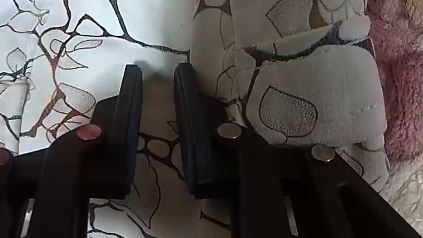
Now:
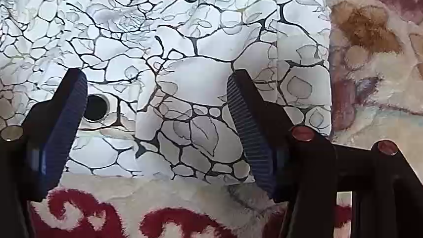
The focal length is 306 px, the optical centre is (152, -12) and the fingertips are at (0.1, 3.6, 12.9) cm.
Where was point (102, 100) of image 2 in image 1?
out of view
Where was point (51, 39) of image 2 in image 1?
out of view
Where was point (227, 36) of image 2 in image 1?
out of view
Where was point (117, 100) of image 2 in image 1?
out of view
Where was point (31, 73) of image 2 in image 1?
out of view
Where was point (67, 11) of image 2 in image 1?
out of view
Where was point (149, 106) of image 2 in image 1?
[40, 127]
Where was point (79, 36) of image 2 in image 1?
out of view
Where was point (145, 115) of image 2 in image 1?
[33, 143]
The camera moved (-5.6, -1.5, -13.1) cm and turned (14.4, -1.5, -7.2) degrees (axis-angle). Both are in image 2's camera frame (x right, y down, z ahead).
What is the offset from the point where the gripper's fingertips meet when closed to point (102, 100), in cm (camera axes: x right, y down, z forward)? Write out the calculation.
Same point in image 1: out of view, so can't triangulate
Estimated depth ~ 24.7 cm
Right of the camera ~ -4.3 cm
Down from the camera ~ 9.6 cm
Offset = (right, down, depth) - fingertips = (-4.3, 9.6, 24.7) - (0.1, 3.6, 12.9) = (-4.4, 6.0, 11.8) cm
If I closed now, would that point be between the fingertips? no
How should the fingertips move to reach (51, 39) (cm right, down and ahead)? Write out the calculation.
Same point in image 1: out of view, so can't triangulate
Estimated depth ~ 33.1 cm
Right of the camera ~ -11.5 cm
Down from the camera ~ 5.7 cm
Offset = (right, down, depth) - fingertips = (-11.5, 5.7, 33.1) - (0.1, 3.6, 12.9) = (-11.6, 2.1, 20.2) cm
If I closed now, would that point be between the fingertips? no
